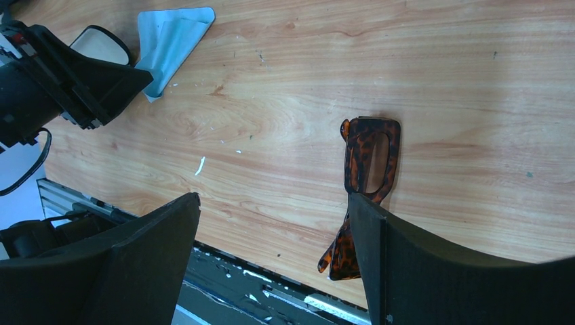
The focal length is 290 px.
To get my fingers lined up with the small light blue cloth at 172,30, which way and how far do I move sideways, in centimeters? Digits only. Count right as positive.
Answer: -12.5
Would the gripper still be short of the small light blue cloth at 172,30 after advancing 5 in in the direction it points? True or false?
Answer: True
